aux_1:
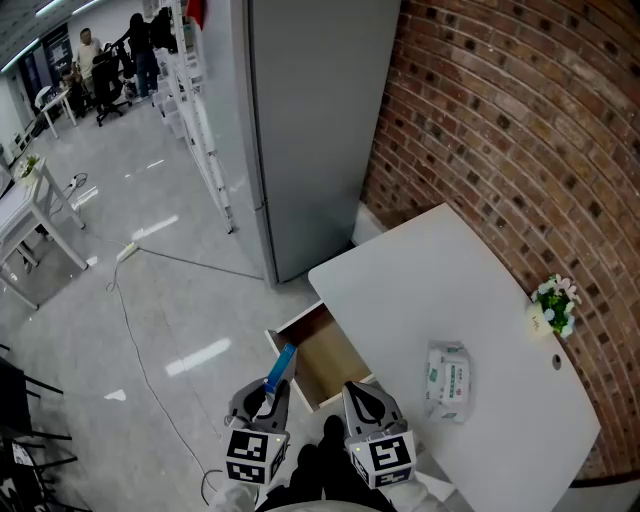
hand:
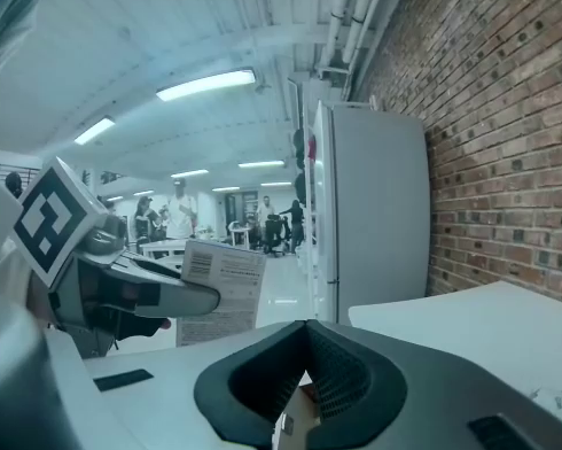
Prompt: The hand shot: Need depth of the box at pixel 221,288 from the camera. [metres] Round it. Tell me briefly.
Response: Looks like 0.2 m.

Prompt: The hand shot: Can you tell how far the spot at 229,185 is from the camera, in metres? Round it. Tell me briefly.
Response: I'd say 3.5 m.

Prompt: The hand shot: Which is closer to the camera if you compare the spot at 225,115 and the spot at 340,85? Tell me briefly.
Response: The spot at 340,85, by the look of it.

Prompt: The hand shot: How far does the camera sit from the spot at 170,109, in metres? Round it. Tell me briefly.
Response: I'd estimate 2.4 m.

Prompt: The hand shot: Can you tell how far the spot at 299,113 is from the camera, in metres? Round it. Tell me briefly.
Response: Its depth is about 2.3 m.

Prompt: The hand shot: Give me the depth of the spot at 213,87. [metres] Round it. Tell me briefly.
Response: Close to 1.6 m.

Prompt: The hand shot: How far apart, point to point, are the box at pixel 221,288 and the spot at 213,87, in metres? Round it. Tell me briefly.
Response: Best guess: 2.2 m.

